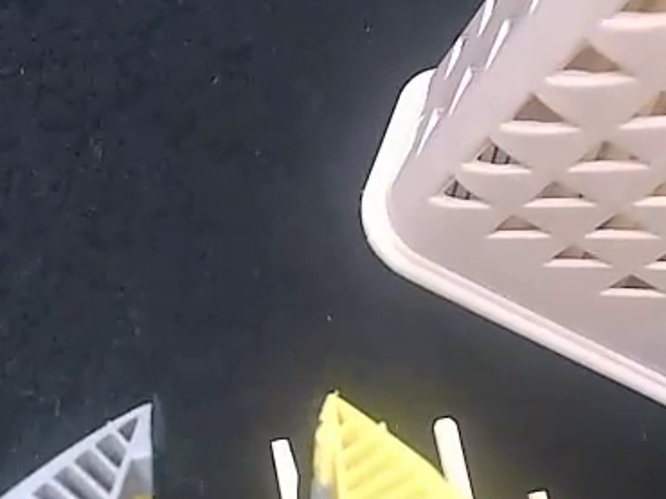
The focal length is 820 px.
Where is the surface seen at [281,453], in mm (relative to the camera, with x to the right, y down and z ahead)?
(-12, 47, 185)

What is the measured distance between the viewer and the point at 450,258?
218mm

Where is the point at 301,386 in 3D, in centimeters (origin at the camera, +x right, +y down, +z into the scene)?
(-0.7, 3.3, 19.6)

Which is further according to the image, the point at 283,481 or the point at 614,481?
the point at 614,481

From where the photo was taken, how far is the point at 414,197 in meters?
0.212

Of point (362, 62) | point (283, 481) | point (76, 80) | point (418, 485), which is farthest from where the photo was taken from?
point (362, 62)

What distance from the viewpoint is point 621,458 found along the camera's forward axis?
220 mm

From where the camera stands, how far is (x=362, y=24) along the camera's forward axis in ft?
0.850

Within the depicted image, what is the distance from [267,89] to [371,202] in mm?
44

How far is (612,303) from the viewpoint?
212 mm

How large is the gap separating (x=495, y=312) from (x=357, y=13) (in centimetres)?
10.3

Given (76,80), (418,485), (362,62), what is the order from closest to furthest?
(418,485), (76,80), (362,62)

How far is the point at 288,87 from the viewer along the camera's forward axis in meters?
0.237

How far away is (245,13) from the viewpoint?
24.4 cm

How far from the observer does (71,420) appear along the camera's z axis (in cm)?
17.1

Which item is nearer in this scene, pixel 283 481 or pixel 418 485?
pixel 418 485

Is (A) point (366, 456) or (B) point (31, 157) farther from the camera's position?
(B) point (31, 157)

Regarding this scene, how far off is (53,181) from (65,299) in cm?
3.2

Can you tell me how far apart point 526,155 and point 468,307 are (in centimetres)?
5.6

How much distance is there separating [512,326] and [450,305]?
1.8 centimetres

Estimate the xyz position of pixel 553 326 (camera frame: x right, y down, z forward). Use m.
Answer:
(0.059, 0.021, 0.226)

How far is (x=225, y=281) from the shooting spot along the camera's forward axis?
0.661 ft

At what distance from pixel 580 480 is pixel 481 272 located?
0.190 ft
